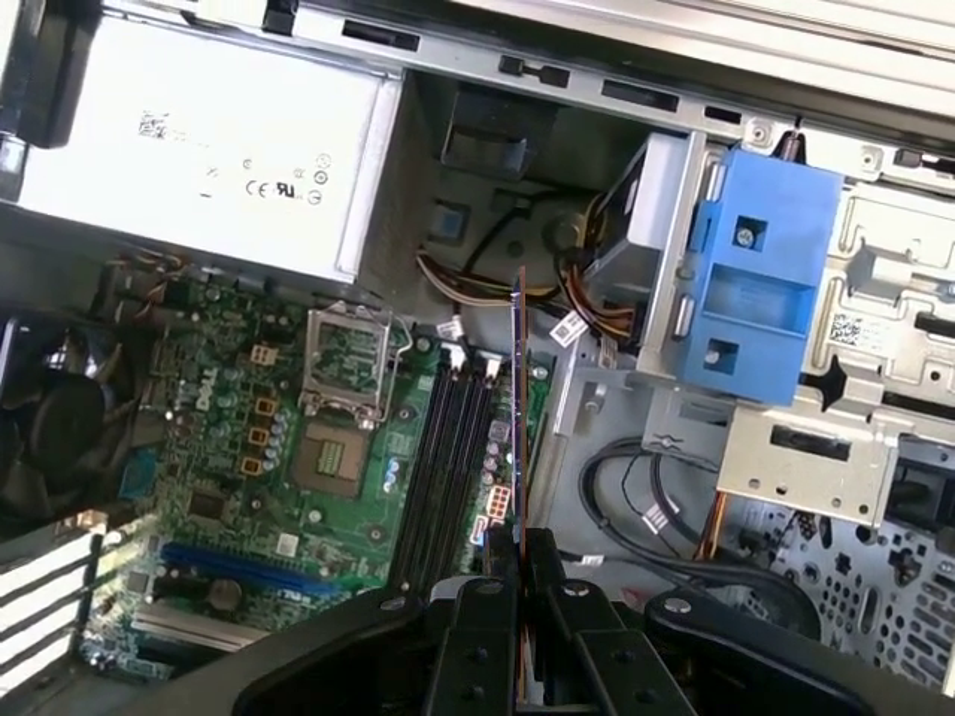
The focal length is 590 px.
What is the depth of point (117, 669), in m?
0.360
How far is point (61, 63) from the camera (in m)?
0.211
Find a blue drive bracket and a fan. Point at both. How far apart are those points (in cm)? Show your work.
Blue drive bracket: at (754, 261), depth: about 19.9 cm
Fan: at (67, 391), depth: about 25.6 cm
Gap across the image: about 27.8 cm
Depth gap = 25.6 - 19.9 = 5.7 cm
Straight-line distance = sqrt(gap across the image^2 + depth gap^2) = sqrt(27.8^2 + 5.7^2) = 28.4 cm
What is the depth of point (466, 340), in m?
0.353
